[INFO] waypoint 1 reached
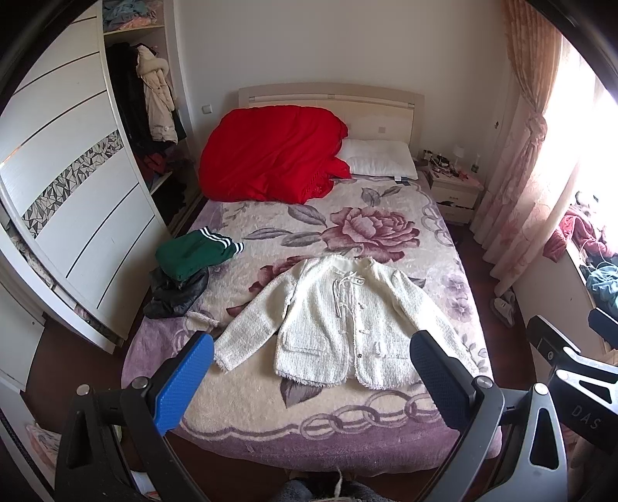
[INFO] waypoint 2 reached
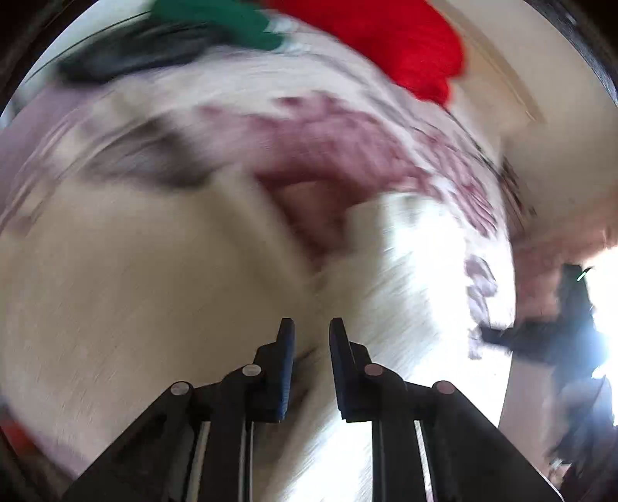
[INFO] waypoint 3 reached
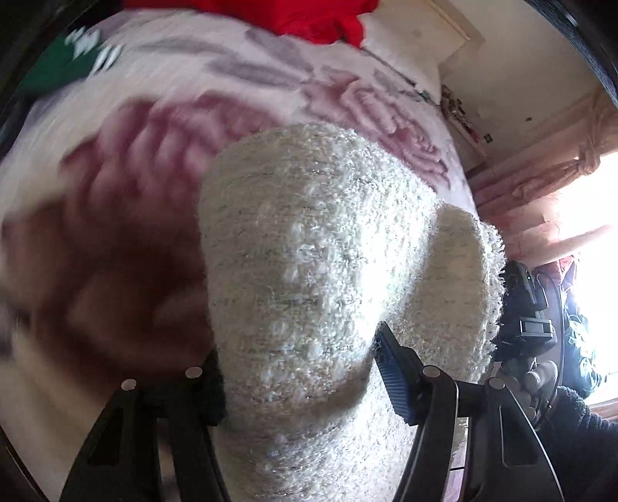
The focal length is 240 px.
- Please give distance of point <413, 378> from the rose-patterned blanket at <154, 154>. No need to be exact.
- Roughly 292 millimeters.
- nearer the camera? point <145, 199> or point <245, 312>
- Point <245, 312>.
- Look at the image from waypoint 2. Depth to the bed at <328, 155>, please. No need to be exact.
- Around 313 millimeters.
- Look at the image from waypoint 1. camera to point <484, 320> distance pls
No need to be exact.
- Its depth is about 1120 millimeters.
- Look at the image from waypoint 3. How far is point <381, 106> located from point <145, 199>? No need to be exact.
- 577 millimeters or so.
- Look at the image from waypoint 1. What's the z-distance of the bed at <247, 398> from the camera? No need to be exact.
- About 566 millimeters.
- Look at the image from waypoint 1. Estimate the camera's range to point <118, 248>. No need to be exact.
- 987 millimeters, roughly.
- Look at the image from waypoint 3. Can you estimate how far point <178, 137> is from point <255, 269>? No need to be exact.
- Around 243 millimeters.
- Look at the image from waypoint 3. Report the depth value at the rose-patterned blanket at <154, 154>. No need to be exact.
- 197 millimeters.
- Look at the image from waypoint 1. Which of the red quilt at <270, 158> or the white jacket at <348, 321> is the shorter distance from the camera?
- The white jacket, I think.
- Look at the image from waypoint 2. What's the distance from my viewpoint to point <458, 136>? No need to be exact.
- It's about 740 millimeters away.
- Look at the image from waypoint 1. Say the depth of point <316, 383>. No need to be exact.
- It's roughly 595 millimeters from the lens.
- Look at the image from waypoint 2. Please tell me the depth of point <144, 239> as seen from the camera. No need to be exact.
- I'd say 180 millimeters.
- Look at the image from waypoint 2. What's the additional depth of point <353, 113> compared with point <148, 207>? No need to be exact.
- It's 206 millimeters deeper.
